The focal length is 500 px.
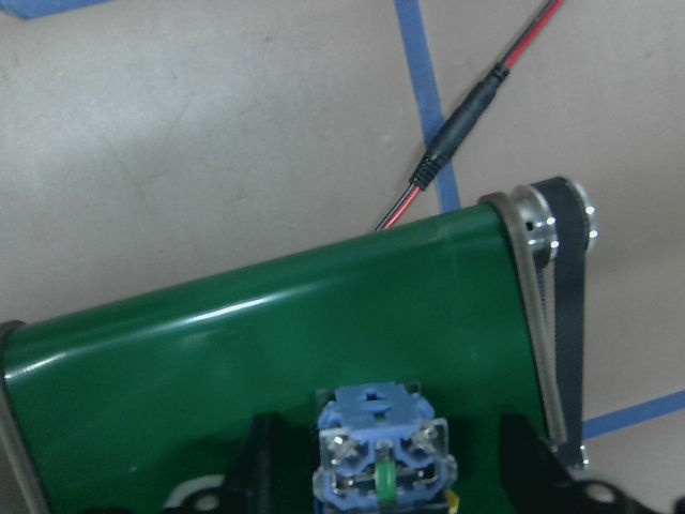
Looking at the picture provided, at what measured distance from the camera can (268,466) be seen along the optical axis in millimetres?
136

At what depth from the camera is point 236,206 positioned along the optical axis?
0.210 meters

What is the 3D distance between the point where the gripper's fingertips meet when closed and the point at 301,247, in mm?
89

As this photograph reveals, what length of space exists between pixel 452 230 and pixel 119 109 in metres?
0.142

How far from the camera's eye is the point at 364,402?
0.471 ft

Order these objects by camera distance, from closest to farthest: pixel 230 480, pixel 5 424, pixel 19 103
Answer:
pixel 230 480, pixel 5 424, pixel 19 103

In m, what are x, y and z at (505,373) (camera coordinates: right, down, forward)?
(0.050, 0.036, 0.155)

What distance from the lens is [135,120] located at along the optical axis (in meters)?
0.200

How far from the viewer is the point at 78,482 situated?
0.145m

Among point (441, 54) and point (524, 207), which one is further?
point (441, 54)

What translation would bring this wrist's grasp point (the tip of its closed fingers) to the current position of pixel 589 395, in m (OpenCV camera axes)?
(0.106, 0.009, 0.081)

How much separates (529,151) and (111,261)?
18.6 cm

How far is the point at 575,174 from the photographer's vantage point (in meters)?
0.223

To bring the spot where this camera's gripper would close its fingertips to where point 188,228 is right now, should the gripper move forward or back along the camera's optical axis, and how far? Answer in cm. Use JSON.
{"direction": "forward", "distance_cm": 4.9}

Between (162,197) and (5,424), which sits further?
(162,197)

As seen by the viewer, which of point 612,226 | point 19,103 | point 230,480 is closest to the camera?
point 230,480

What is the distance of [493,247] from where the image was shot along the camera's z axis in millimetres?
150

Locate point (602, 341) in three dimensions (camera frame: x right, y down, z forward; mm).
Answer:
(123, 39, 238)

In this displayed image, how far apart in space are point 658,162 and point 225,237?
0.651 feet

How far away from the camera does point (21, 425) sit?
0.460 feet

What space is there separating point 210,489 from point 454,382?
0.078m

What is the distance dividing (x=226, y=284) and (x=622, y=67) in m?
0.195

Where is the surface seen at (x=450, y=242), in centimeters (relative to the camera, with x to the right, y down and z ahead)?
(3.1, -0.5, 14.9)

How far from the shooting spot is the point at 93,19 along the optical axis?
193 mm

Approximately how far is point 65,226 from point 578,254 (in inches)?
7.62

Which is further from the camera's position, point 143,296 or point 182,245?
point 182,245

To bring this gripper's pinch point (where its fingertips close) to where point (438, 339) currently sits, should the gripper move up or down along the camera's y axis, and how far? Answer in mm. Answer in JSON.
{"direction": "up", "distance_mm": 33}
